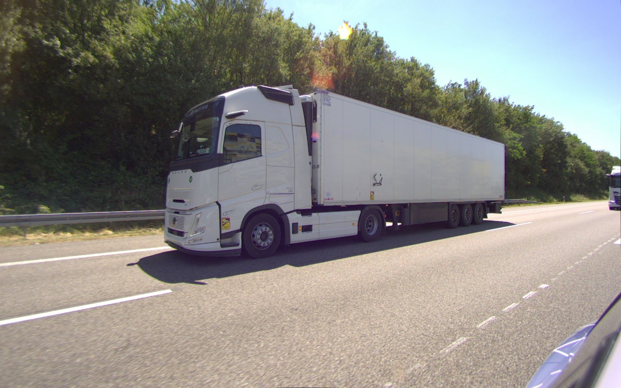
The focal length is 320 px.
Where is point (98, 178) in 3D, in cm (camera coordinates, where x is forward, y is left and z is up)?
(1493, 966, 51)

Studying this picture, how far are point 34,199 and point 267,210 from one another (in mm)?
10680

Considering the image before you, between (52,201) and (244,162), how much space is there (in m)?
9.96

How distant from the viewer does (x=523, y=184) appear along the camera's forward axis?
161 ft

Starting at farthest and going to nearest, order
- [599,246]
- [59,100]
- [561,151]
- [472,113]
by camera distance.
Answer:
[561,151], [472,113], [59,100], [599,246]

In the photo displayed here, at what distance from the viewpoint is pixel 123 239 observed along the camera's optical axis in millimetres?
9583

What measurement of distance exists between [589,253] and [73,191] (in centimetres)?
1755

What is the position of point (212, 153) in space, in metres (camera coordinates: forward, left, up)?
(7.19, 2.11, 0.79)

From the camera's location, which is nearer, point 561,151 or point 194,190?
point 194,190

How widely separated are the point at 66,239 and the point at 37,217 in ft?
3.36

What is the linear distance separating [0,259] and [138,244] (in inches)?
107

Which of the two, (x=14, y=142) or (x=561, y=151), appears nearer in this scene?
(x=14, y=142)

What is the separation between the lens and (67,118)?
653 inches

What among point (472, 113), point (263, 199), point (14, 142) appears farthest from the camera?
point (472, 113)

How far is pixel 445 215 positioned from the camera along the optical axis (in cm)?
1247

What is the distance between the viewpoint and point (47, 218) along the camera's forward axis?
9.66 m

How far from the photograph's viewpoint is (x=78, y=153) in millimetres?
15673

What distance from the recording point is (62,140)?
48.7 feet

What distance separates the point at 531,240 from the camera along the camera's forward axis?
971cm

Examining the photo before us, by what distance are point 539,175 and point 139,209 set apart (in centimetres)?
6042

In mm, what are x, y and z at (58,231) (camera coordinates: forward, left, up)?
(11119, 8588, -1394)

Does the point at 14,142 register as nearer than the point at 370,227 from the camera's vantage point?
No

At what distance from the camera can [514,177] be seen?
1852 inches
